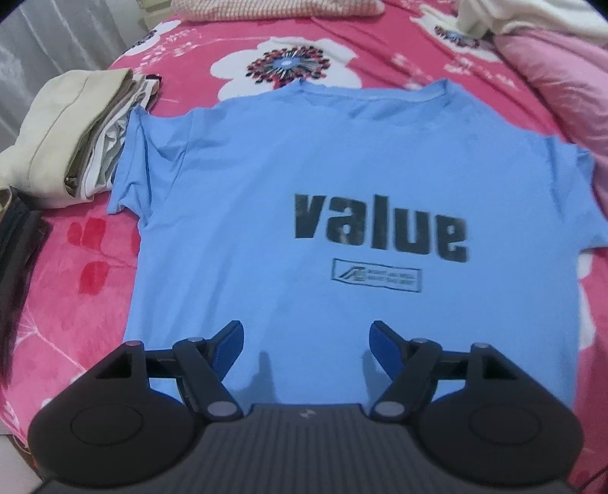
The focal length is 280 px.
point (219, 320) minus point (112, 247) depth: -47 millimeters
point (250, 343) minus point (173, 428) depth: 185 millimeters
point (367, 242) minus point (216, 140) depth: -56 millimeters
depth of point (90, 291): 265 millimeters
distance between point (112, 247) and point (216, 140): 181 millimeters
